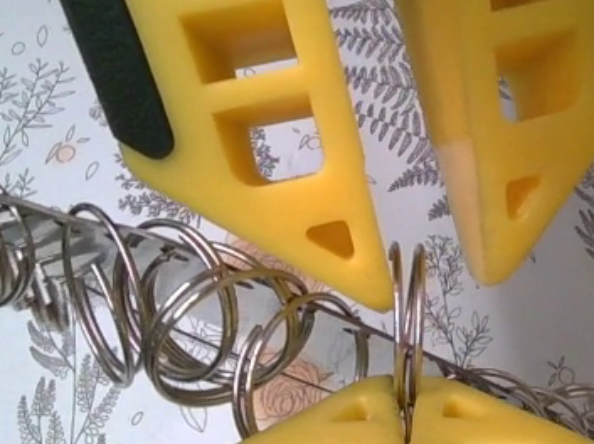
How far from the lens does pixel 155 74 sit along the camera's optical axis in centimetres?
7.3

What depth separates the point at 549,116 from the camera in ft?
0.249

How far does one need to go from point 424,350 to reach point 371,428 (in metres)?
0.155

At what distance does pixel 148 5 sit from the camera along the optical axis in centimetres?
7.0

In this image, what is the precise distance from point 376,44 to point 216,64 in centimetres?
21.6

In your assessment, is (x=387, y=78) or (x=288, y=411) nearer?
(x=288, y=411)

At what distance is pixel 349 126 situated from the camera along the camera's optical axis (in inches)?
2.94

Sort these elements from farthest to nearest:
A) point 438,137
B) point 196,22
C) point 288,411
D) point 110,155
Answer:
point 110,155
point 288,411
point 438,137
point 196,22

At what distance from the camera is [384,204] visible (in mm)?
254

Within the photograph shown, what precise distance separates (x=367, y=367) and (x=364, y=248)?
15.7 centimetres

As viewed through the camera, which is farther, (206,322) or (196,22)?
(206,322)

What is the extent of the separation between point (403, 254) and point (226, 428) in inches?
3.33

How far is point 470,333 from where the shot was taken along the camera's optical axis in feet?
0.755

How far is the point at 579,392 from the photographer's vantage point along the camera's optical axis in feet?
0.695

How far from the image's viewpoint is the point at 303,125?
0.892 ft

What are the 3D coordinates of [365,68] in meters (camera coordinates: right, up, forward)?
(0.030, 0.067, 0.280)

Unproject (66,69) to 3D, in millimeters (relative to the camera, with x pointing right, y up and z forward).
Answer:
(-99, 67, 297)
